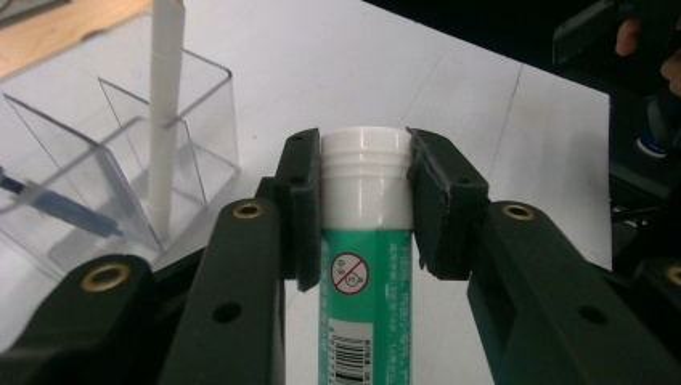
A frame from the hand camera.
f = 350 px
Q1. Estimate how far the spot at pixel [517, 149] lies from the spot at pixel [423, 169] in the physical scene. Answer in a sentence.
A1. Going straight from the spot at pixel [423, 169] to the spot at pixel [517, 149] covers 281 mm.

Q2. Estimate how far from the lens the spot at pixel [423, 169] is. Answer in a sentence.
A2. From the lens, the spot at pixel [423, 169] is about 94 mm away.

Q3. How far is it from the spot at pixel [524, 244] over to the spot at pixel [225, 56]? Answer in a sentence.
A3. Between the spot at pixel [524, 244] and the spot at pixel [225, 56], the distance is 353 mm.

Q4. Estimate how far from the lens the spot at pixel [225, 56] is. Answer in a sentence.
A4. In this image, the depth of the spot at pixel [225, 56] is roughly 350 mm.

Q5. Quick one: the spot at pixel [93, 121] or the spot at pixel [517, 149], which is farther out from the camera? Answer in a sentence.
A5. Between the spot at pixel [517, 149] and the spot at pixel [93, 121], the one lying at greater depth is the spot at pixel [517, 149].

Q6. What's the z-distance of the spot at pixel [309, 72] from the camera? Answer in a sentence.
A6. The camera is separated from the spot at pixel [309, 72] by 355 mm.

